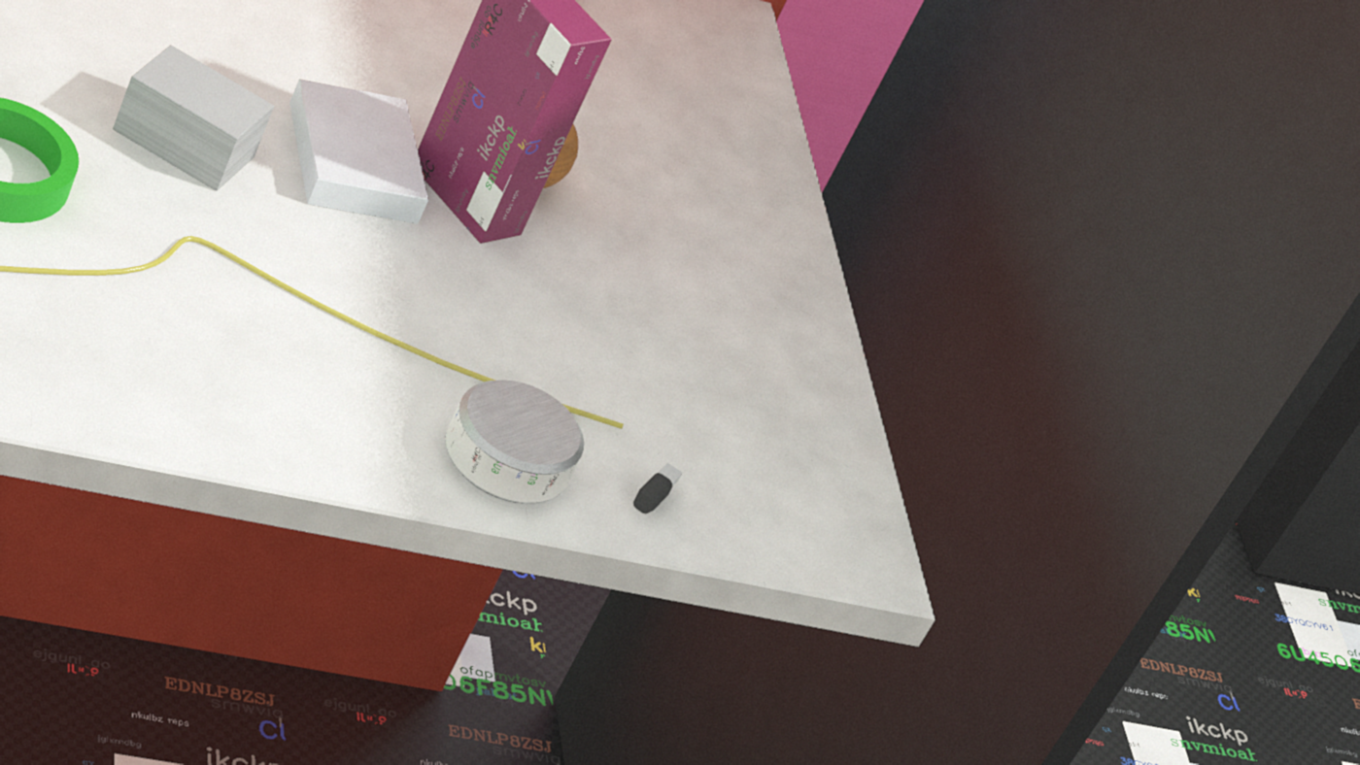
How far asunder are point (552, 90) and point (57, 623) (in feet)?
3.480

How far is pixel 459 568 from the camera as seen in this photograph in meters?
3.065

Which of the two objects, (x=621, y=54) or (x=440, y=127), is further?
(x=621, y=54)

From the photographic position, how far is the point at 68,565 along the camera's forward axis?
2.995 meters

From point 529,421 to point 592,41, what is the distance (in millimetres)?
271

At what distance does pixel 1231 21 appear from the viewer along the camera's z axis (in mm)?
2226

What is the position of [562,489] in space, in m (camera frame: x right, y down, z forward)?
(-0.075, 0.069, 2.107)

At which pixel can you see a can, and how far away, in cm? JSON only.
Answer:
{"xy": [514, 442], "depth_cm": 207.8}

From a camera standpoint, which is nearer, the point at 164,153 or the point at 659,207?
the point at 164,153

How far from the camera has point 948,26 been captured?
2664mm

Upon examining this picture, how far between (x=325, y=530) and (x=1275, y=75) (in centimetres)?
68.7

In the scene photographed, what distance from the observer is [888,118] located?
274.1 cm

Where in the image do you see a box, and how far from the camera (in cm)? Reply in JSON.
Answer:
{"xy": [357, 151], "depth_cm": 226.5}

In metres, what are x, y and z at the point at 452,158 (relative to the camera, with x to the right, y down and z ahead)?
(-0.158, -0.155, 2.284)

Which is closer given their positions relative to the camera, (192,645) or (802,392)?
(802,392)

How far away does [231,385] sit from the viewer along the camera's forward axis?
2.069m

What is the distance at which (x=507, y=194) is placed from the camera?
2.257 metres

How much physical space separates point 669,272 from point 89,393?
49.2 centimetres

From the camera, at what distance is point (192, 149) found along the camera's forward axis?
2200 millimetres
